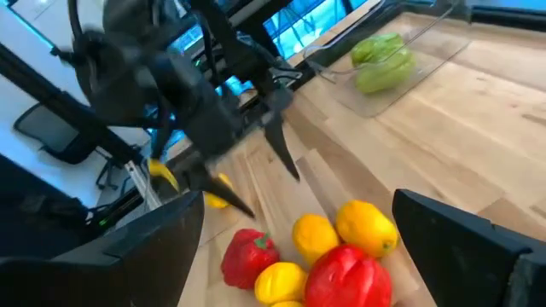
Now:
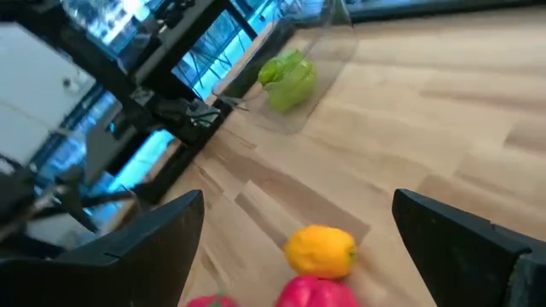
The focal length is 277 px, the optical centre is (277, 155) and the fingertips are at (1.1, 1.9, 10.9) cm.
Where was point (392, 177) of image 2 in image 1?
[458, 188]
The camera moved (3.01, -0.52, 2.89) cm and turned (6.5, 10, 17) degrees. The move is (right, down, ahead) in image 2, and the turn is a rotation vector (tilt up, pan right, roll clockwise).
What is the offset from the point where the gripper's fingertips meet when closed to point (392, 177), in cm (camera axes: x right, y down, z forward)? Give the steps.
Match in image 1: (458, 188)
Lens distortion: small, but the point shifts too little to triangulate reliably
Depth by eye ≈ 32.0 cm
Right of the camera = (x − centre x) × depth ÷ focal length = (392 − 277) × 32.0 ÷ 277 = 13.3 cm
Down from the camera = (y − centre y) × depth ÷ focal length = (177 − 155) × 32.0 ÷ 277 = 2.5 cm
Offset = (right, down, depth) − fingertips = (13.3, 2.5, 32.0) − (1.1, 1.9, 10.9) = (12.2, 0.6, 21.1) cm
Between the fingers? no
